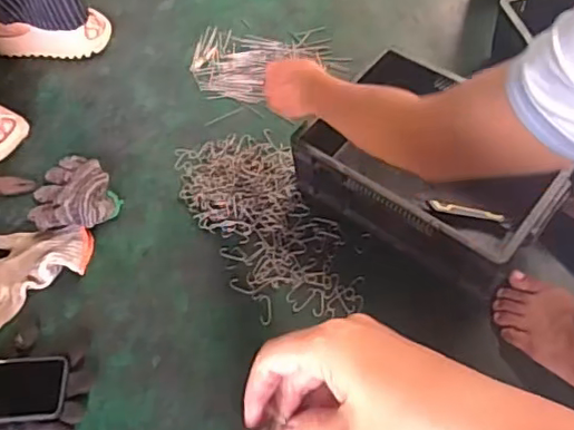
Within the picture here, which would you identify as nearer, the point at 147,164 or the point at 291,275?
the point at 291,275

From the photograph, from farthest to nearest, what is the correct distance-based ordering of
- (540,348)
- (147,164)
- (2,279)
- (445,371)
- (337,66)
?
(337,66) → (147,164) → (2,279) → (540,348) → (445,371)

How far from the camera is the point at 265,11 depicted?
1.235 metres

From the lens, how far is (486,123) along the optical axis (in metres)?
0.545

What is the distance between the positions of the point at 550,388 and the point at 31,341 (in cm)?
68.1

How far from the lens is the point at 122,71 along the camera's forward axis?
1170mm

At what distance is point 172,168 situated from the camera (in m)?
1.032

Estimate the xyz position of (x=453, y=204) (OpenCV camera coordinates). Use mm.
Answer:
(241, -15, 930)

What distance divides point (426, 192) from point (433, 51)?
0.384 metres

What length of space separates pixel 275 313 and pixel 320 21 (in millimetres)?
609

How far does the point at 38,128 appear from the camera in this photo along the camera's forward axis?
3.636ft

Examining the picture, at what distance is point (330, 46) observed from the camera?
1.180 metres

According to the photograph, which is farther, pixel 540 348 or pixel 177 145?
pixel 177 145

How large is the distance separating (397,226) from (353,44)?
1.390 ft

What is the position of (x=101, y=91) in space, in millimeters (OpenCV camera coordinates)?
(-335, -223, 1145)

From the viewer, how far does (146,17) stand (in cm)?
124.0

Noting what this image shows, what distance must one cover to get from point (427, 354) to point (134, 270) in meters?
0.694

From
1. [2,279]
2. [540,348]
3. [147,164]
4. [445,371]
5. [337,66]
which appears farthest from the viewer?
[337,66]

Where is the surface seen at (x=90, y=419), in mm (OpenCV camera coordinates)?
(-250, 260, 810)

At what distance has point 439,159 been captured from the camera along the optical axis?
60.9 cm

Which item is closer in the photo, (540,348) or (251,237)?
(540,348)

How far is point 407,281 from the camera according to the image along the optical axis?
894 millimetres

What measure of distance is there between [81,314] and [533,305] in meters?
0.611
